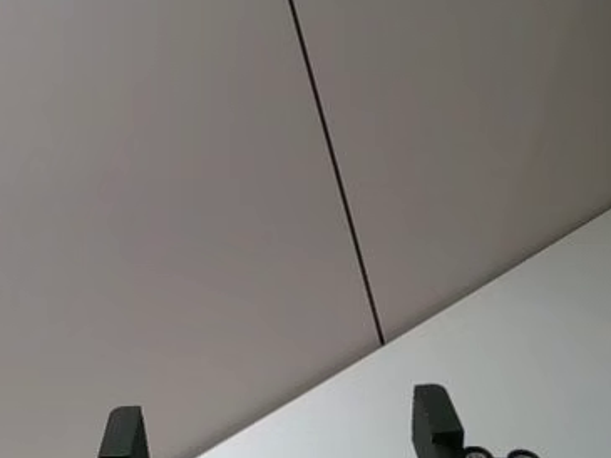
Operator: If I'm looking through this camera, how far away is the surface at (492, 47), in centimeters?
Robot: 61.8 cm, roughly.
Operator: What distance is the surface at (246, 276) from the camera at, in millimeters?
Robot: Maybe 538 mm.
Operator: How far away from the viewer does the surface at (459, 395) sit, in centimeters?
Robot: It's about 51.2 cm away.
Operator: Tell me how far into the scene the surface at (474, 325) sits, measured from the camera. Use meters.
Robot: About 0.588 m.
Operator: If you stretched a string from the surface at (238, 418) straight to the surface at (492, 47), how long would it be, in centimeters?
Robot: About 40.5 cm apart.
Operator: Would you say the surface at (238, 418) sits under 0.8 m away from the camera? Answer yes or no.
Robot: Yes.
